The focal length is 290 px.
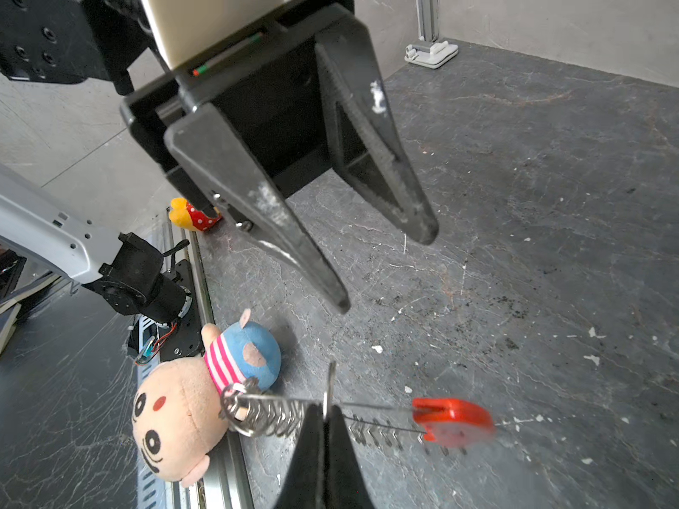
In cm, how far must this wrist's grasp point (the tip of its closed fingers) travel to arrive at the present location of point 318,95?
12.1

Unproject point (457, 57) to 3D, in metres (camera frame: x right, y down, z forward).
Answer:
(0.248, -0.391, 0.619)

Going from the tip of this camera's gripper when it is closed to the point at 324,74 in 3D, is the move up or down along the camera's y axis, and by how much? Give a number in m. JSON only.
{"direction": "up", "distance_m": 0.118}

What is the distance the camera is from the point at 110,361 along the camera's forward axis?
461mm

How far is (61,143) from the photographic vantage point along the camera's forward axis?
52.3cm

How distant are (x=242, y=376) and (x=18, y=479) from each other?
418 mm

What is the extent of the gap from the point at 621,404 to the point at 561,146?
310 millimetres

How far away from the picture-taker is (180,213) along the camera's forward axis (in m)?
0.53

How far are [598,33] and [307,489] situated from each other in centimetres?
67.7

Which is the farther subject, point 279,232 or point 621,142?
point 621,142

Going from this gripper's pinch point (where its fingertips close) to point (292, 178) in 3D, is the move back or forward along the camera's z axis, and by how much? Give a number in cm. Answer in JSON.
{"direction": "forward", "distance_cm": 5.7}

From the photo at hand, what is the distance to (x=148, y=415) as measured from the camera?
11.19 inches

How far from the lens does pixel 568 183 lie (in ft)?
1.24

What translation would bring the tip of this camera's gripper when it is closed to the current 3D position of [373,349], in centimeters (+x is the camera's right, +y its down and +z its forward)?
(4.5, 5.4, 24.5)

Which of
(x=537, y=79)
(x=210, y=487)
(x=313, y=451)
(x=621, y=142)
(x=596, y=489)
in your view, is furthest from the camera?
(x=537, y=79)

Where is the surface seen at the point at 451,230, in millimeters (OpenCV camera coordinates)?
(149, -31, 393)

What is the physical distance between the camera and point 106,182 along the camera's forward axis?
59.3 cm

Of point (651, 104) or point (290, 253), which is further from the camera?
point (651, 104)

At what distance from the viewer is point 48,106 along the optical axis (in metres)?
0.49

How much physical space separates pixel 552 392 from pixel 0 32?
448 mm

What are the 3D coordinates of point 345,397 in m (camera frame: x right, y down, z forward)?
(0.006, 0.150, 0.319)

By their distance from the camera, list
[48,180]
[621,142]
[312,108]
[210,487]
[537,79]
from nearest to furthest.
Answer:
[312,108] < [210,487] < [621,142] < [537,79] < [48,180]

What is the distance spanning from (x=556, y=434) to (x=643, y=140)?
1.178 ft

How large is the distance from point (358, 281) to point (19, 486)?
56.0 centimetres

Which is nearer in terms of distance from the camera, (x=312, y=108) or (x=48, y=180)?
(x=312, y=108)

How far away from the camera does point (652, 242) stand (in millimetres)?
310

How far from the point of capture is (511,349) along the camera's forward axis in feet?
0.97
